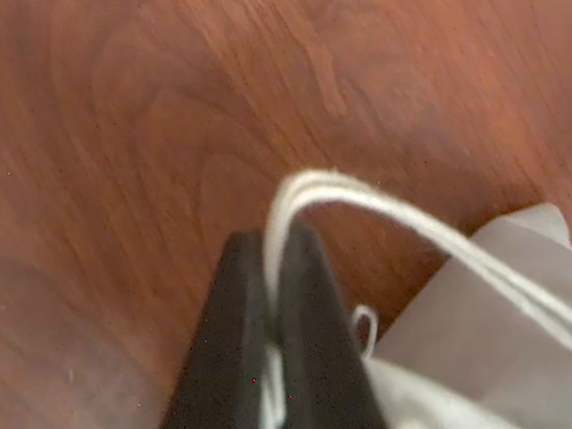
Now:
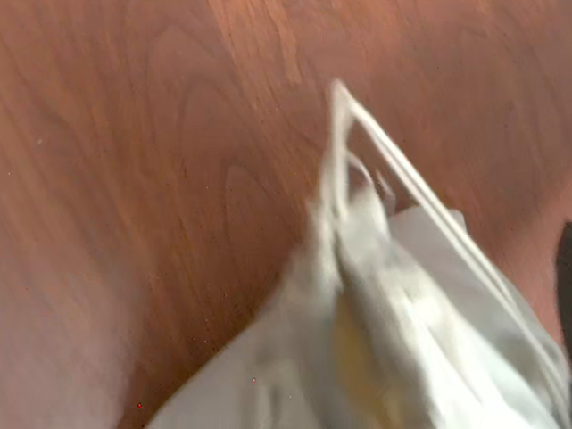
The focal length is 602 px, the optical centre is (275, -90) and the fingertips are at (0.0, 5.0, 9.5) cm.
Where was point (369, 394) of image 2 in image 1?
out of view
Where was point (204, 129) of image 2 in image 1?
[229, 209]
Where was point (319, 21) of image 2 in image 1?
[357, 24]
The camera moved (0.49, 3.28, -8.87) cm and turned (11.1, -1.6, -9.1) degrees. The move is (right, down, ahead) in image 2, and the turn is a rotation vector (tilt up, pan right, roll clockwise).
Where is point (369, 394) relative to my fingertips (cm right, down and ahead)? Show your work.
Same point in image 1: out of view, so can't triangulate
Depth by eye ~ 19.4 cm
Right of the camera ~ 3.0 cm
Down from the camera ~ 14.6 cm
Offset = (right, down, depth) - fingertips = (3.0, 14.6, 19.4) - (0.0, 5.0, 9.5) = (3.0, 9.6, 9.9) cm
Between the fingers? no
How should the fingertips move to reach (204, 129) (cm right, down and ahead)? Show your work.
Same point in image 1: (229, 209)
Lens distortion: small
With the camera's turn undone = (229, 209) rotated by (-11.1, 1.6, 9.1) degrees = (179, 359)
Parallax in y = 359 - 129 = 230 px
Pixels from centre = 359 - (-90) = 449 px
Depth = (focal length * move down - pixels from centre * move ahead) / parallax = (602 * 3.28 - 449 * (-8.87)) / 230 = (1974.56 - (-3982.63)) / 230 = 5957.19 / 230 = 25.9 cm
Right of the camera ~ -3.0 cm
Down from the camera ~ 8.8 cm
Offset = (right, down, depth) - fingertips = (-3.0, 8.8, 25.9) - (0.0, 5.0, 9.5) = (-3.0, 3.8, 16.4) cm
Between the fingers? no
